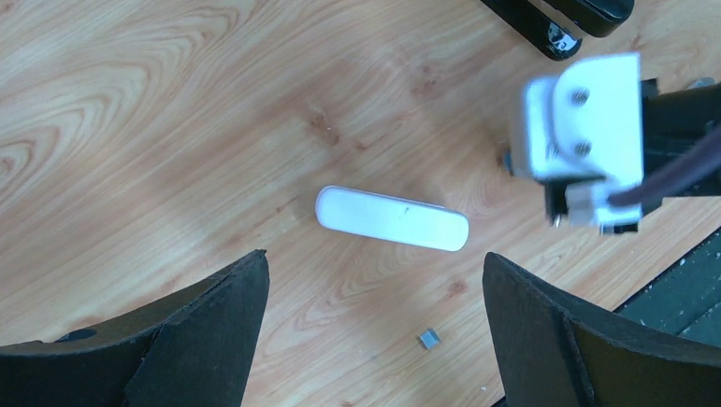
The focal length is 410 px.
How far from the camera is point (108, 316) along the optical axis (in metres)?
0.285

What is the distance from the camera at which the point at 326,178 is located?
0.304 meters

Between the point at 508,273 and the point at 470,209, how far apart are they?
0.215 meters

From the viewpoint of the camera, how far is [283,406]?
1.033 ft

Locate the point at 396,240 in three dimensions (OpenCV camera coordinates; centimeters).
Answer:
(2.4, 2.5, 27.3)

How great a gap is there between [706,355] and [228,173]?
0.278 meters

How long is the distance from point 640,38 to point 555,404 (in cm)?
37.8

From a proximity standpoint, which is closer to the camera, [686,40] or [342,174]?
[342,174]

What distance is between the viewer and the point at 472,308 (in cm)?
33.8

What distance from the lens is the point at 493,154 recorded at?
32.8 cm

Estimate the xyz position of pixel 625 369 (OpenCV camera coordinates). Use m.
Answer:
(0.043, 0.027, 0.062)

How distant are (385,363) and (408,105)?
0.682 feet

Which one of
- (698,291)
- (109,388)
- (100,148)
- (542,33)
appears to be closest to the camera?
(109,388)

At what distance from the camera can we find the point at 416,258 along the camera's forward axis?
12.75 inches

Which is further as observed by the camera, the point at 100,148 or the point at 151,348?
the point at 100,148

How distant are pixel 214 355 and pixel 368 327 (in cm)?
23.5

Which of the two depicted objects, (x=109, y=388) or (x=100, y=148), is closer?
(x=109, y=388)

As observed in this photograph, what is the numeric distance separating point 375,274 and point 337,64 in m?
0.162

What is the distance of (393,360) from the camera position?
32.9cm

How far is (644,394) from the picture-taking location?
0.058 meters

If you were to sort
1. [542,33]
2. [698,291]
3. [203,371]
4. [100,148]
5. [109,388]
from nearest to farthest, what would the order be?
[109,388]
[203,371]
[100,148]
[542,33]
[698,291]

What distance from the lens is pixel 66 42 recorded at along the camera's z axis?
26.5 centimetres

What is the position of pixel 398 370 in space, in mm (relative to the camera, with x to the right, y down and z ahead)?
(32, 139, 330)
